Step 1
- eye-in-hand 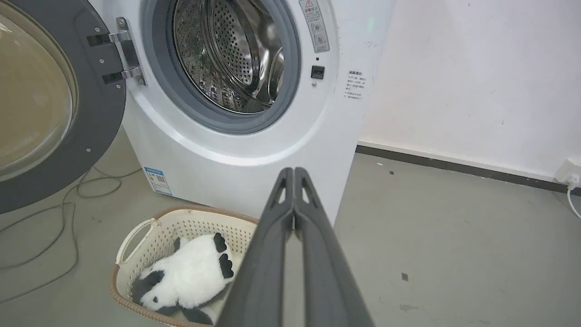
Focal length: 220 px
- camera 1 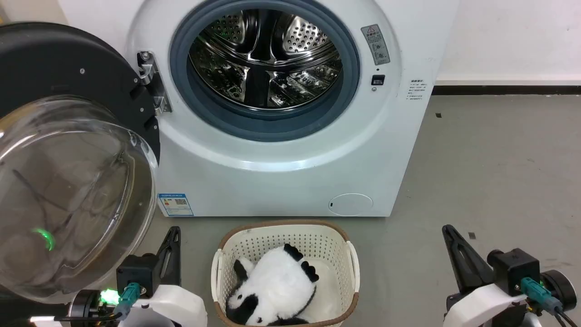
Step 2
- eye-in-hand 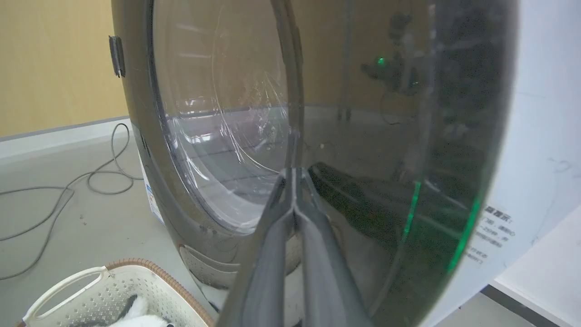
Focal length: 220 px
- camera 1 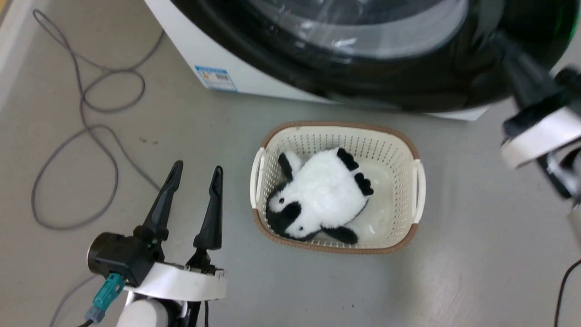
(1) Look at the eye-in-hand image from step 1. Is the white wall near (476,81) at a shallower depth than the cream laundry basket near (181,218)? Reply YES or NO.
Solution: NO
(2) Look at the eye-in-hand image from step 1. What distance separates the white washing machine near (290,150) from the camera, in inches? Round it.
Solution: ~20 inches
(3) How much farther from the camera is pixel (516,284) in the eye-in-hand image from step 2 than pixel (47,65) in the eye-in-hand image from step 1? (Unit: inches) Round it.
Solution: 9 inches
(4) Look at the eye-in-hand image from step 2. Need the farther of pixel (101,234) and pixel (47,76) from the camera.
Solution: Pixel (47,76)
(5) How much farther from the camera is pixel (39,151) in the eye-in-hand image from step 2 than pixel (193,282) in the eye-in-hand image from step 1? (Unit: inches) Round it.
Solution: 13 inches
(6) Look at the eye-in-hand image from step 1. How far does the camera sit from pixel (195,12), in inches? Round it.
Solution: ~28 inches
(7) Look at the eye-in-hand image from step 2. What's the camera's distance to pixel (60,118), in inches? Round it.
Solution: ~31 inches
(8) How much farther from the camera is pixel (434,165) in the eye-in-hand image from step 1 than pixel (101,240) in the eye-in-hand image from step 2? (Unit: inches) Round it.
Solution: 15 inches
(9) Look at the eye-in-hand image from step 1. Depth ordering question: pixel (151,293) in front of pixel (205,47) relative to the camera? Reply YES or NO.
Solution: YES
